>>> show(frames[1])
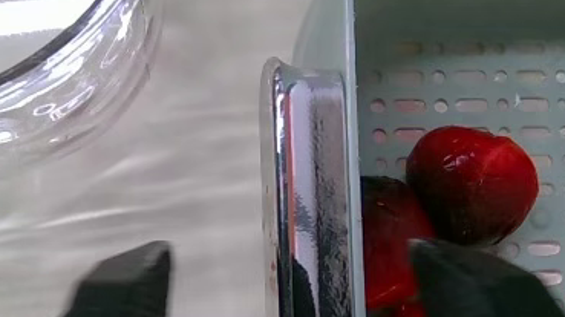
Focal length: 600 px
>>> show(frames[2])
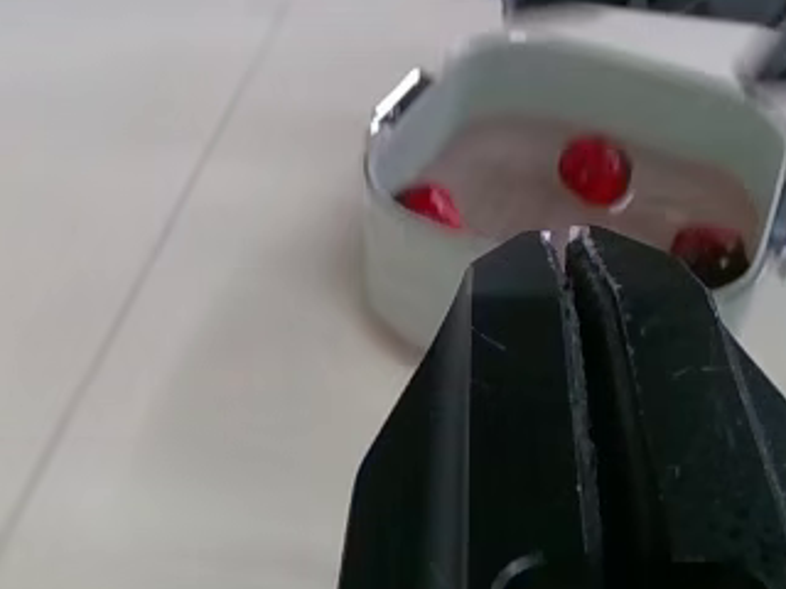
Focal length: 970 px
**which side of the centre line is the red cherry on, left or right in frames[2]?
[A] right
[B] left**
[A]

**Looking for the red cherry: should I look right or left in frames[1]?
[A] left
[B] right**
[B]

